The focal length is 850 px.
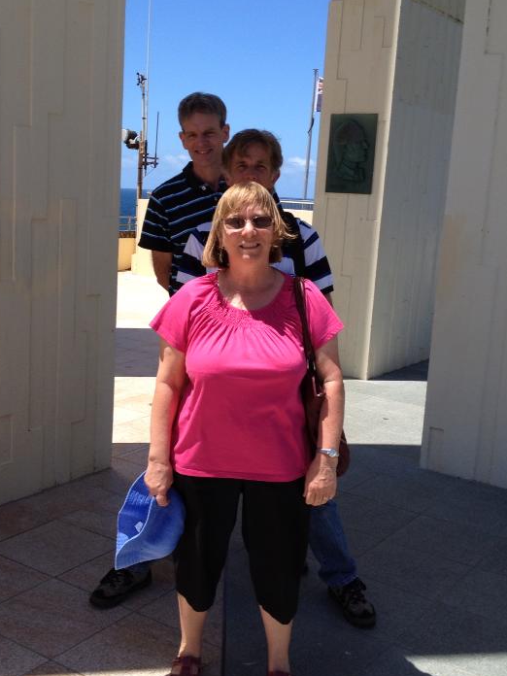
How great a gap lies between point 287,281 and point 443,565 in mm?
1900

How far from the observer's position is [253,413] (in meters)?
2.47

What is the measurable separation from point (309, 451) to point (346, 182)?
17.3 feet

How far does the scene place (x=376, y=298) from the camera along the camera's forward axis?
303 inches

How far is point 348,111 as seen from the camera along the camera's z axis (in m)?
7.49

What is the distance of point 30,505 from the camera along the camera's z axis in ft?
14.2

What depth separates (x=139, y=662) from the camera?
2.96 meters

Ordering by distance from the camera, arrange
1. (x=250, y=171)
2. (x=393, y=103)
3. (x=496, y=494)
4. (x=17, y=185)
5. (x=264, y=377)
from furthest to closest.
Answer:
(x=393, y=103) → (x=496, y=494) → (x=17, y=185) → (x=250, y=171) → (x=264, y=377)

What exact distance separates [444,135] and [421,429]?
333 cm

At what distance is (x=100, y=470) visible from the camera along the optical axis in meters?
4.91

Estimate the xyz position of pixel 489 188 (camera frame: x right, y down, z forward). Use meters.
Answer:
(1.32, -0.84, 4.84)

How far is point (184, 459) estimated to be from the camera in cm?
257

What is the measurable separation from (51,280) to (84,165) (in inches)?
24.8

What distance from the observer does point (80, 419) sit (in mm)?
4701

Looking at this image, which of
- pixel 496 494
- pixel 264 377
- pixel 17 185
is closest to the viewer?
pixel 264 377

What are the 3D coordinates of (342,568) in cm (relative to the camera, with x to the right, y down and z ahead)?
(35, 91, 335)

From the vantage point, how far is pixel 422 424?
18.8ft

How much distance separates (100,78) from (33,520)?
2.30 meters

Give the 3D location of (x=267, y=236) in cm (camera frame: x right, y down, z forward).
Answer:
(4, -30, 251)

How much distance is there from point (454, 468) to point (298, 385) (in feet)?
9.64

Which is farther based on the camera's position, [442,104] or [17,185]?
[442,104]

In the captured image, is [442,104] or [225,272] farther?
[442,104]
